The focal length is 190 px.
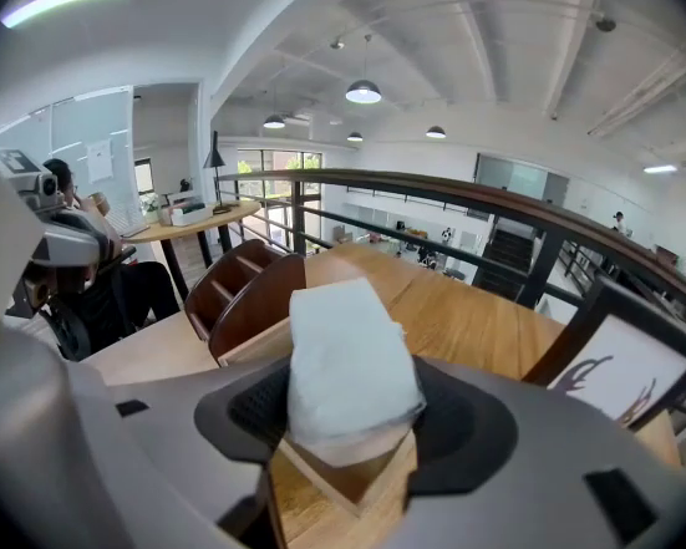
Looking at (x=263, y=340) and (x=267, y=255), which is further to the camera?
(x=267, y=255)

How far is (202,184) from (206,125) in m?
0.841

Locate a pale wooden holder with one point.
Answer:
[344, 489]

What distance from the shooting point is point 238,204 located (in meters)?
1.247

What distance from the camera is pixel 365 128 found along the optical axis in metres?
5.849

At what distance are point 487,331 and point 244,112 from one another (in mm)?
6573

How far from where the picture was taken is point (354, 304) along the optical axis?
4.26 inches

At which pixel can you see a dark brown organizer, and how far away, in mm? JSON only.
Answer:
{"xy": [225, 279], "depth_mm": 262}

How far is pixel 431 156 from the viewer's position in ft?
16.801

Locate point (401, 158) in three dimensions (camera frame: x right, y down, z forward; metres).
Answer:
(2.029, -4.044, 5.721)

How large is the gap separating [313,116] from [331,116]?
0.659m

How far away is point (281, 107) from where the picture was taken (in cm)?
421.1

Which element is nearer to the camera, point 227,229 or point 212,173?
point 227,229

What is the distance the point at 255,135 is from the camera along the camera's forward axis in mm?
4399

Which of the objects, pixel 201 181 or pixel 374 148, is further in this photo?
pixel 374 148

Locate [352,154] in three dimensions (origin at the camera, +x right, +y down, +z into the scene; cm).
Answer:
(36.8, -473.2, 663.3)

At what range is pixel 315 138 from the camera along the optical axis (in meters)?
4.684

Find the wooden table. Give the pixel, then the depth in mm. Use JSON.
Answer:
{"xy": [484, 319], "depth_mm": 322}

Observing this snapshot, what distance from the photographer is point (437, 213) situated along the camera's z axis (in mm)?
5583

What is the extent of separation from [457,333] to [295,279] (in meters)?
0.292
